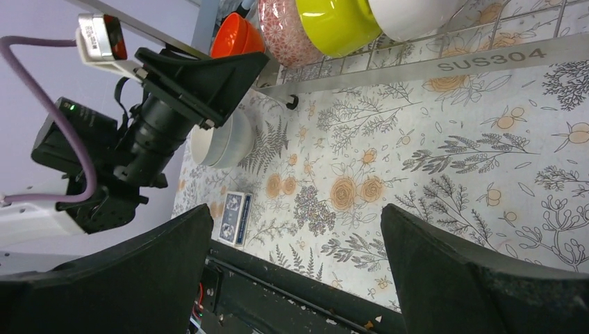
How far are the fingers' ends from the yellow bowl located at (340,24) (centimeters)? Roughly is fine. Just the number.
20
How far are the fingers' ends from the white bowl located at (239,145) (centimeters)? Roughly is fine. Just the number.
38
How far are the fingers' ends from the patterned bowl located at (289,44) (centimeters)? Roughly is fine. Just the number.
23
